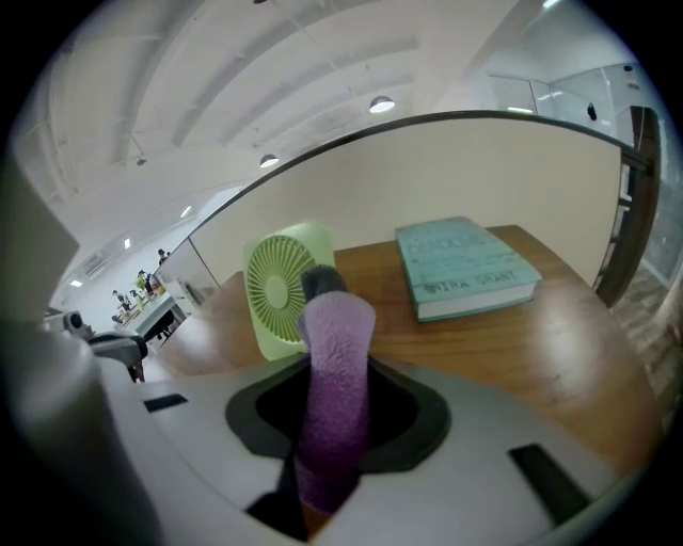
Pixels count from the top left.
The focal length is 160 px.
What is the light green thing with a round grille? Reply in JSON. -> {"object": "fan"}
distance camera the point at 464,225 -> 27.0 centimeters
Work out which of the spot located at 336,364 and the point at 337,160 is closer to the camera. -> The spot located at 336,364
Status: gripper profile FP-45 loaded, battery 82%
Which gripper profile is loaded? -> Profile FP-45
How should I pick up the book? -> Grip it firmly by its closed spine and keep it level so the pages don't fall open.
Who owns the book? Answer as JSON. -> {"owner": null, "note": "can't tell from the photo"}
